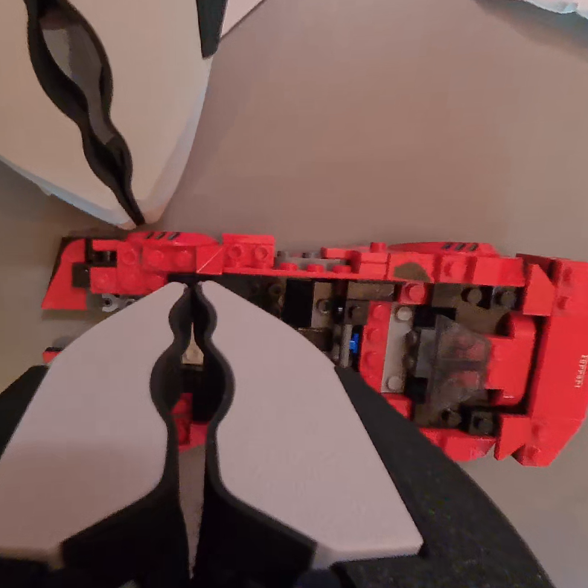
### Does the camera see the spot at pixel (x=105, y=201) at a greater distance than the spot at pixel (x=480, y=329)? (yes/no)
no

### Which has more distance from the camera: the spot at pixel (x=271, y=152) or the spot at pixel (x=20, y=482)? Reply in plain English.
Looks like the spot at pixel (x=271, y=152).

### Could you estimate how far the spot at pixel (x=357, y=159) is from the camera in inches? Reply in plain English.
Somewhere near 6.8 inches.

### camera to the spot at pixel (x=202, y=574) distance pls
Give it in inches. Reply in plain English.
Around 7.4 inches.

### For this image, determine the depth of the spot at pixel (x=363, y=330). Give it in inches. Reply in plain English.
Somewhere near 6.5 inches.

